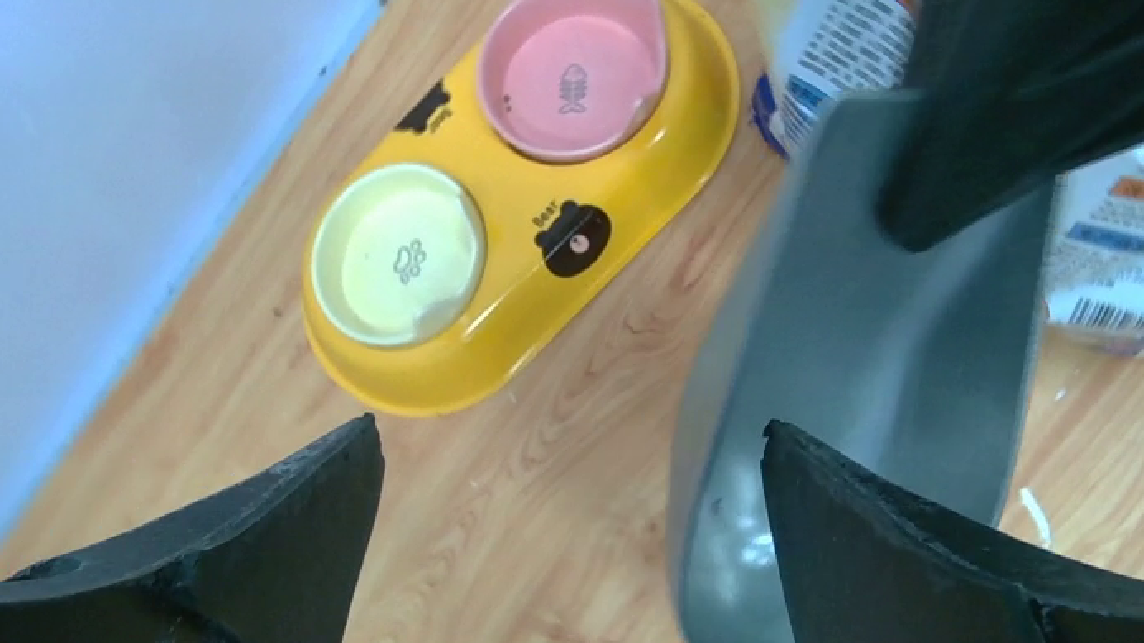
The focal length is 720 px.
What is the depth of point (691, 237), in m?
0.485
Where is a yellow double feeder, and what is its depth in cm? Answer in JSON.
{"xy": [691, 129], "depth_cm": 46.8}
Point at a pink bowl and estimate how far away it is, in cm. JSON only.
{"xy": [572, 71], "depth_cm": 50.0}
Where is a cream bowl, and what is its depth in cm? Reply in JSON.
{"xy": [397, 257], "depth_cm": 51.4}
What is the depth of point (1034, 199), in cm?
13.7
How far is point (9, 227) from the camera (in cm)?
47.9
